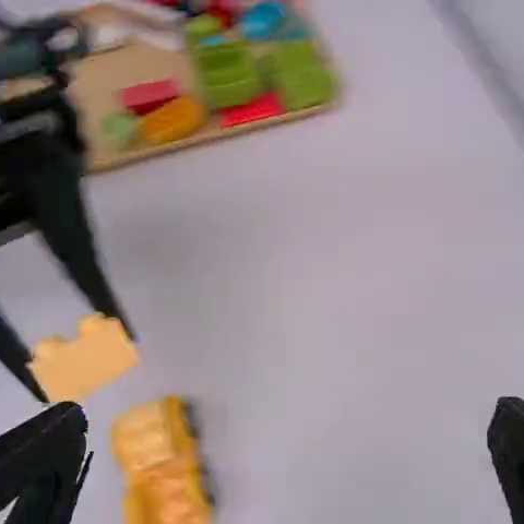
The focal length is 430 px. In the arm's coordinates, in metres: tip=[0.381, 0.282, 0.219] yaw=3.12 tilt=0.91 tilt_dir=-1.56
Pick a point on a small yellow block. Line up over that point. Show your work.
Small yellow block: at (71, 368)
Spot straight below the gripper: (309, 462)
Error right in the picture ≈ -0.082 m
Error up in the picture ≈ 0.025 m
Picture right, in the arm's axes = (cos(yaw), sin(yaw)) = (cos(3.12), sin(3.12)) = (-1.000, 0.022)
Picture up, in the arm's axes = (-sin(yaw), cos(yaw)) = (-0.022, -1.000)
Move = error right · picture right + error up · picture up = -0.082 · (-1.000, 0.022) + 0.025 · (-0.022, -1.000) = (0.081, -0.027) m
Target = tip + move = (0.381, 0.282) + (0.081, -0.027) = (0.462, 0.255) m
Distance to move = √(0.081² + (-0.027)²) = 0.085 m
Lined up before moving (within 0.02 m)? 0.085 ≥ 0.02, so no
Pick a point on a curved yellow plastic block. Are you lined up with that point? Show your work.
Curved yellow plastic block: at (182, 115)
Spot straight below the gripper: (309, 462)
Error right in the picture ≈ -0.121 m
Error up in the picture ≈ 0.331 m
Picture right, in the arm's axes = (cos(yaw), sin(yaw)) = (cos(3.12), sin(3.12)) = (-1.000, 0.022)
Picture up, in the arm's axes = (-sin(yaw), cos(yaw)) = (-0.022, -1.000)
Move = error right · picture right + error up · picture up = -0.121 · (-1.000, 0.022) + 0.331 · (-0.022, -1.000) = (0.114, -0.334) m
Target = tip + move = (0.381, 0.282) + (0.114, -0.334) = (0.495, -0.052) m
Distance to move = √(0.114² + (-0.334)²) = 0.353 m
Lined up (within 0.02 m)? 0.353 ≥ 0.02, so no
